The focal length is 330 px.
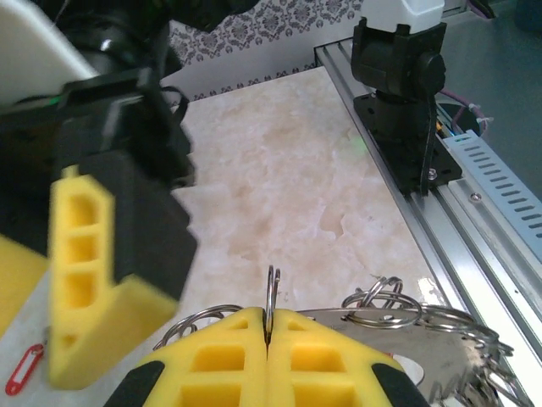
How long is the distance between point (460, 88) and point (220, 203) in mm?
378

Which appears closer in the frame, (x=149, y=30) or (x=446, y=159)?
(x=149, y=30)

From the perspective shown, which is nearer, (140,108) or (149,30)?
(140,108)

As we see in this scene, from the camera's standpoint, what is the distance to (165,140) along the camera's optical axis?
12.8 cm

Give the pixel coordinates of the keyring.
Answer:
(407, 320)

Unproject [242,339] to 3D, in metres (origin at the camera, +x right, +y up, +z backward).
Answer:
(-0.005, -0.030, -0.074)

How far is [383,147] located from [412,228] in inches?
4.71

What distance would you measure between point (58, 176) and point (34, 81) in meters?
0.042

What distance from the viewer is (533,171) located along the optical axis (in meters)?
0.354

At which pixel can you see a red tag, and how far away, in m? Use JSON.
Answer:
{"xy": [24, 370], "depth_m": 0.338}

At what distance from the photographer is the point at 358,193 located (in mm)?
390

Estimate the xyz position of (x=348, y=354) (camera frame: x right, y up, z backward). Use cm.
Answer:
(1.7, -3.0, -6.8)

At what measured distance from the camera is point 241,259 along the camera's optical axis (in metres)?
0.368

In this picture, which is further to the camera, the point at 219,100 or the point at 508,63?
the point at 219,100

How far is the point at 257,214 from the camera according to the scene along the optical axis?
0.405m

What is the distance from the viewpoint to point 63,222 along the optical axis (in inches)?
3.88

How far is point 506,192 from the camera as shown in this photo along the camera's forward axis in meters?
0.344

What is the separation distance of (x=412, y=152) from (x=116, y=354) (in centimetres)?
38.3

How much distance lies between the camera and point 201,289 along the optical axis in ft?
1.163
